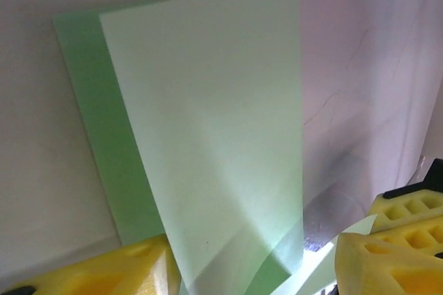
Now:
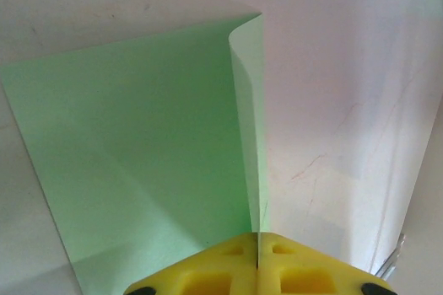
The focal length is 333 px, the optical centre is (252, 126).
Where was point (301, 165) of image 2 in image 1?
[313, 106]
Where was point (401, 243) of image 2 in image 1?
[421, 164]
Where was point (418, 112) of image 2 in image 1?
[438, 26]
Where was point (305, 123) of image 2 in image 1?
[313, 58]
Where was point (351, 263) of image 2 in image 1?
[373, 193]
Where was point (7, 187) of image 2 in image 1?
out of view
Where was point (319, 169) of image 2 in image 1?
[333, 107]
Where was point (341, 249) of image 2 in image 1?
[362, 182]
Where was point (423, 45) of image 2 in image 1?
out of view
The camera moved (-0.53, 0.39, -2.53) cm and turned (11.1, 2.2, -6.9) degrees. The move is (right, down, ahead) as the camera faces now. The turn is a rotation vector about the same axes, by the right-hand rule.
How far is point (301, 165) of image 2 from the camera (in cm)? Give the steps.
Match in image 1: (313, 106)
Lens distortion: small
Without the rotation = (313, 106) rotated by (-11.1, -2.2, 6.9) degrees = (298, 177)
Shift in y = 177 - 165 = 12 px
Pixels from centre = 177 - 126 = 51 px
Depth = (focal length * move down - pixels from centre * move ahead) / shift = (333 * 0.39 - 51 * (-2.53)) / 12 = (129.87 - (-129.03)) / 12 = 258.9 / 12 = 21.6 cm
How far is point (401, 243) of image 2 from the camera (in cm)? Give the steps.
Match in image 1: (421, 164)
Lens distortion: small
Without the rotation = (421, 164) rotated by (-11.1, -2.2, 6.9) degrees = (403, 250)
Shift in y = 250 - 243 = 7 px, too small to triangulate
Estimated depth ≈ 67.1 cm
